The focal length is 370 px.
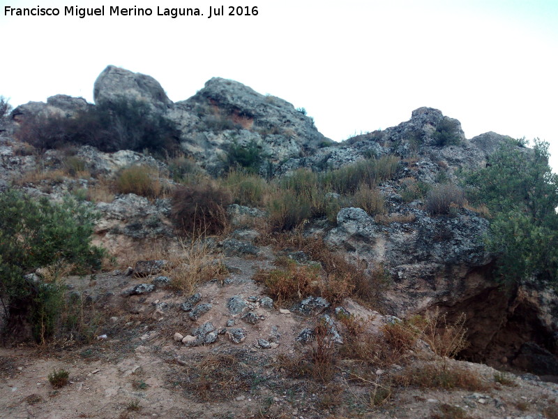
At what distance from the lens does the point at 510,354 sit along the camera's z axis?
627cm

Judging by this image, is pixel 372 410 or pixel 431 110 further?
pixel 431 110

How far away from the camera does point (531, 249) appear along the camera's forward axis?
200 inches

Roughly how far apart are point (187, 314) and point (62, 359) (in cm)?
154

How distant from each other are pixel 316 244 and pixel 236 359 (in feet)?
10.6

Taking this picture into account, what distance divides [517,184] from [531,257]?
150cm

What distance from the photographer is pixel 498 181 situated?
6238mm

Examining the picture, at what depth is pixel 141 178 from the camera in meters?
9.34

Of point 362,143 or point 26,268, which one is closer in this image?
point 26,268

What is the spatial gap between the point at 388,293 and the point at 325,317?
1934 millimetres

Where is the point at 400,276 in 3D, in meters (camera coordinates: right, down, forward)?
(2.13, 1.17, 6.51)

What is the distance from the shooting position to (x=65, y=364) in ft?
13.4

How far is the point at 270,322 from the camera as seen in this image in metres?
4.90

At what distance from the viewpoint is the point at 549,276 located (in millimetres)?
5570

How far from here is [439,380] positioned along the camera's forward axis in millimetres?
3686

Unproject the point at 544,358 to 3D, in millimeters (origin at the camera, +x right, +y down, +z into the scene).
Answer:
(4147, 2327, 5770)

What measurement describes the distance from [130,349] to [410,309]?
172 inches

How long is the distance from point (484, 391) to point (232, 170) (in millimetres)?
10052

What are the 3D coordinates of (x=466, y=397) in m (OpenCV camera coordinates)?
(1.77, 1.76, 3.48)

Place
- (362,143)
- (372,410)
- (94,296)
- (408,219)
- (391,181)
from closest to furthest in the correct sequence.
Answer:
(372,410), (94,296), (408,219), (391,181), (362,143)

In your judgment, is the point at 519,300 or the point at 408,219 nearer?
the point at 519,300

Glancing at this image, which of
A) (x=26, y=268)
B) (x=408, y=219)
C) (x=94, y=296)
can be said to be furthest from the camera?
(x=408, y=219)

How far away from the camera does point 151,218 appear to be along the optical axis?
8.41 meters
